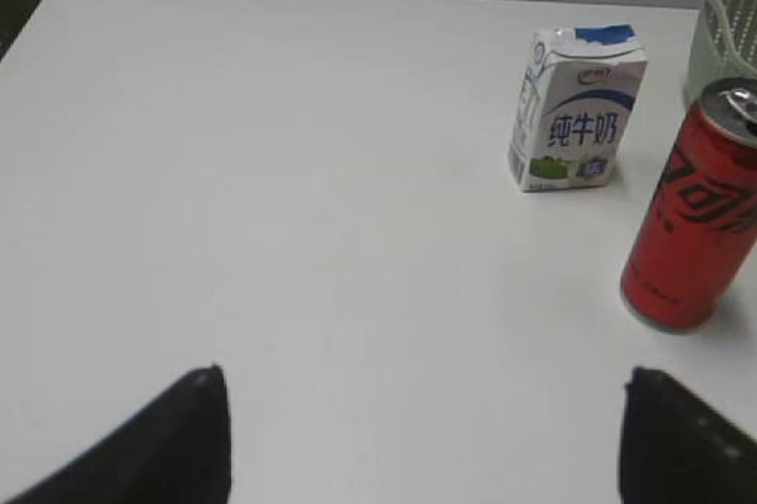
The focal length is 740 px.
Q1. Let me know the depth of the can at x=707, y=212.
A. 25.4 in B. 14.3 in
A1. B

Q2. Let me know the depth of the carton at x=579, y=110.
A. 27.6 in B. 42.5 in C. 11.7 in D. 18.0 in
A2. D

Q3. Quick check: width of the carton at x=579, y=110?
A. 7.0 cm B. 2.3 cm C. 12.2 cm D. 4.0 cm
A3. A

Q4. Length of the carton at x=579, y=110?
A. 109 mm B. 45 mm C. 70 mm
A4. A

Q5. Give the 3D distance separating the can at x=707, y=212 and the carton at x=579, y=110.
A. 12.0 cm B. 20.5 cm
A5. A

